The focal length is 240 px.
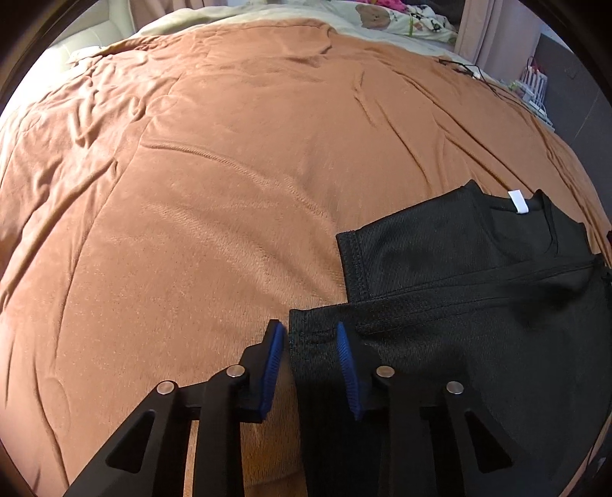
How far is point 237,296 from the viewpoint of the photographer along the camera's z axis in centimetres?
12.1

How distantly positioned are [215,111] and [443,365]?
307 mm

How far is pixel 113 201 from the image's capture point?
0.153 metres

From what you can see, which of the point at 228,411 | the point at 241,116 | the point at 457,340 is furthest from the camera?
the point at 241,116

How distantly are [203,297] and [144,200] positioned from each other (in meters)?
0.108

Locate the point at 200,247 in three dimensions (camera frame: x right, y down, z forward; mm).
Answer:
(-66, -11, 134)

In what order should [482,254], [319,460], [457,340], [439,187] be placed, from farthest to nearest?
[439,187] → [482,254] → [457,340] → [319,460]

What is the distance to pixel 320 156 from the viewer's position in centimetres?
17.8

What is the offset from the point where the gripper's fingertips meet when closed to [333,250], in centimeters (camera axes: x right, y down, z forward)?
(1.5, -4.3, 0.6)

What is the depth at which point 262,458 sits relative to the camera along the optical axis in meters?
0.084

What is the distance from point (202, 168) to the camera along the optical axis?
16.8cm

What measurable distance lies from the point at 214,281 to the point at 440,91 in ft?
1.462

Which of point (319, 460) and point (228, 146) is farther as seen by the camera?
point (228, 146)

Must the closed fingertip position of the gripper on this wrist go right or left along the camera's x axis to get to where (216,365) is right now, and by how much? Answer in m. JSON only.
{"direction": "left", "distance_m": 0.045}

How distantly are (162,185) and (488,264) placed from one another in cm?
25.8

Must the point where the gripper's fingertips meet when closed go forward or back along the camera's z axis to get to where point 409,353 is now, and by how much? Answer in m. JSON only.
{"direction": "back", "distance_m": 0.023}

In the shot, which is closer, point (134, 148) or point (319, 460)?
point (319, 460)

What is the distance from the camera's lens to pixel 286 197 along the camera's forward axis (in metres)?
0.154

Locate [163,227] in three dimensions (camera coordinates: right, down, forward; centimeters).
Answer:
(-10.1, -2.7, 14.1)

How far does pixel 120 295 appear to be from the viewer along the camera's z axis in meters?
0.116

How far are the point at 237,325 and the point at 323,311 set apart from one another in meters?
0.045

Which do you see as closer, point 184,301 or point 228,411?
point 228,411

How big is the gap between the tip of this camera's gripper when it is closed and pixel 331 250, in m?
0.046

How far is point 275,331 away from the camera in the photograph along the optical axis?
0.332ft

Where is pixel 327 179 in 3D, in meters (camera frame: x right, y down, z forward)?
(0.015, -0.063, 0.165)

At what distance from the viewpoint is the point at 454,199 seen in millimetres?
153

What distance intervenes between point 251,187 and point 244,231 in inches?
1.55
